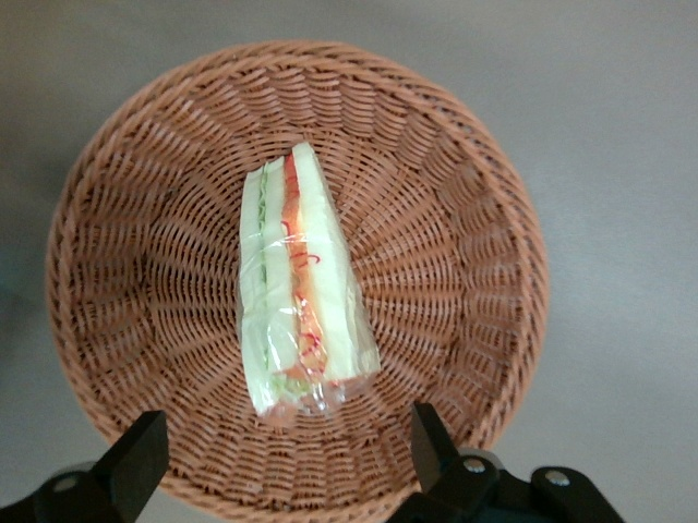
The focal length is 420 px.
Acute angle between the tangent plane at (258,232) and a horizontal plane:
51 degrees
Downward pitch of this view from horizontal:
82 degrees
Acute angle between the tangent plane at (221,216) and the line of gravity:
82 degrees
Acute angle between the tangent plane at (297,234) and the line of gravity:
46 degrees
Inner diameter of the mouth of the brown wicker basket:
0.27 m
